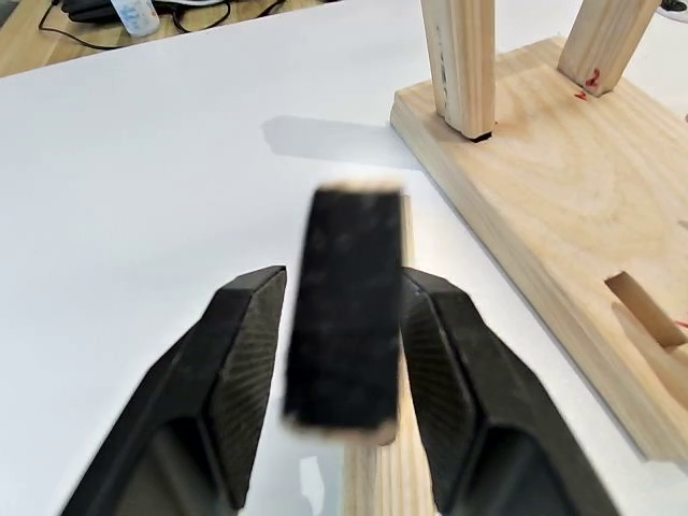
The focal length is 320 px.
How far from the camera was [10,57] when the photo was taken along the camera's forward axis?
1.343 ft

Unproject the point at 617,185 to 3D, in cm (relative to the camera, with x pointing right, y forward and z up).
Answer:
(14.5, 17.2, 4.3)

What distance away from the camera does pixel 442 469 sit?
63 mm

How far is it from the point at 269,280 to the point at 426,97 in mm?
195

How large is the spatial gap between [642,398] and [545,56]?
0.23 meters

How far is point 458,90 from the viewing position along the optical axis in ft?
0.57

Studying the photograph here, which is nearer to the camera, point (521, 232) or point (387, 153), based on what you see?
point (521, 232)

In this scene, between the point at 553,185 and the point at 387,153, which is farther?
the point at 387,153

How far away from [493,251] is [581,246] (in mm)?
39

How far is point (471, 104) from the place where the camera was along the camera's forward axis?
0.573 ft

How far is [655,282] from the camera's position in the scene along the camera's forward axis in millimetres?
144

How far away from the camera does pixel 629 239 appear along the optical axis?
6.14 inches

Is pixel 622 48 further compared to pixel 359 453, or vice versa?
pixel 622 48

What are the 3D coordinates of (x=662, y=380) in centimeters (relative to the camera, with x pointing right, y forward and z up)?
(12.5, 12.6, -4.4)

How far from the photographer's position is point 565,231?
16.1 cm

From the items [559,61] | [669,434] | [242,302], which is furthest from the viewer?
[559,61]

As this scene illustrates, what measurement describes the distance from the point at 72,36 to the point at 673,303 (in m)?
0.63

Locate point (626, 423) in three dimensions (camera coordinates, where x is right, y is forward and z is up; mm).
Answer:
(120, 137, -66)

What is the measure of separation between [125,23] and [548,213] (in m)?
0.46

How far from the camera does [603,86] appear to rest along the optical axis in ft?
0.66

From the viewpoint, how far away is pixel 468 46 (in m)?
0.15

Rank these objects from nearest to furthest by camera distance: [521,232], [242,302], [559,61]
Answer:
[242,302] < [521,232] < [559,61]

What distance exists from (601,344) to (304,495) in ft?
0.47
